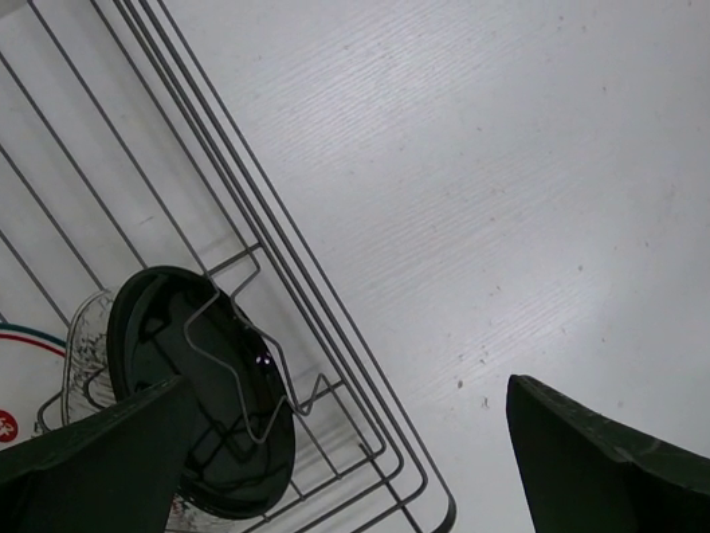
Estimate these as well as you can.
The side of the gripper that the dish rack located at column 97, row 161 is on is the left.
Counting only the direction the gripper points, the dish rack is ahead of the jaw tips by 209 millimeters.
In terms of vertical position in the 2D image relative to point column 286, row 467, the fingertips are further up.
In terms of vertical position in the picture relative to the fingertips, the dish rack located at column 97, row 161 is further up.
